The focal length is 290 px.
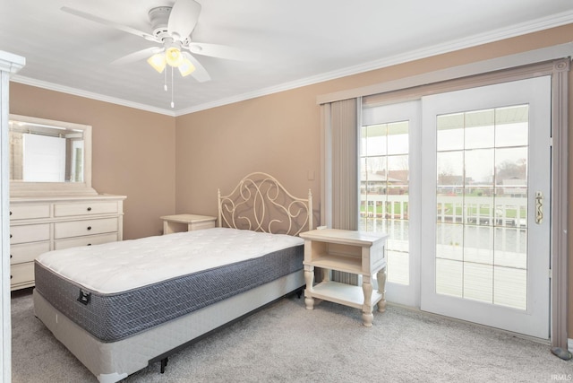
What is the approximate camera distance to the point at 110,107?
4.07 metres

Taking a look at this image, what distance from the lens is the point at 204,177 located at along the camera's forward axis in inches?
177

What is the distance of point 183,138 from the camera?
476 centimetres

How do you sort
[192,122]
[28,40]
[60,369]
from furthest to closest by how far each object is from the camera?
[192,122] > [28,40] > [60,369]

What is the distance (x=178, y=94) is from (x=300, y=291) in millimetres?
2990

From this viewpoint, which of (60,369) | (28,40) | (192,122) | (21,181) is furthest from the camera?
(192,122)

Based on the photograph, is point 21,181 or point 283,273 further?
point 21,181

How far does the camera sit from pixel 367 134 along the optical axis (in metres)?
3.08

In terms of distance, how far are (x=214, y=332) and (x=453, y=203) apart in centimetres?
225

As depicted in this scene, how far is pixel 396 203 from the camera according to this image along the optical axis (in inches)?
115

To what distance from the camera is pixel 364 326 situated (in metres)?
2.46

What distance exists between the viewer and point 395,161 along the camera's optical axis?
2912 millimetres

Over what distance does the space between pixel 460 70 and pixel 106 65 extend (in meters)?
3.36

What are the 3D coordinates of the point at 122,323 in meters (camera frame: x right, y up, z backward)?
(-0.91, -0.73, -1.61)

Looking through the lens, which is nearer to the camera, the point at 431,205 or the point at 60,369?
the point at 60,369

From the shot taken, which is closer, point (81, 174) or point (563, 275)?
point (563, 275)

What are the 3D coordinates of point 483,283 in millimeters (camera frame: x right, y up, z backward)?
(1653, -772, -2441)

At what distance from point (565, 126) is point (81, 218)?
4.65 metres

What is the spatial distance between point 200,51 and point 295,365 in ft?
7.78

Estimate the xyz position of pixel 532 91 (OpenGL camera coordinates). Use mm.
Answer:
(1872, 764, -2221)

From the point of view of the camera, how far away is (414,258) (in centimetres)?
282

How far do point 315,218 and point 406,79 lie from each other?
169 cm

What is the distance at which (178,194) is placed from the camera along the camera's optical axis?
15.9ft
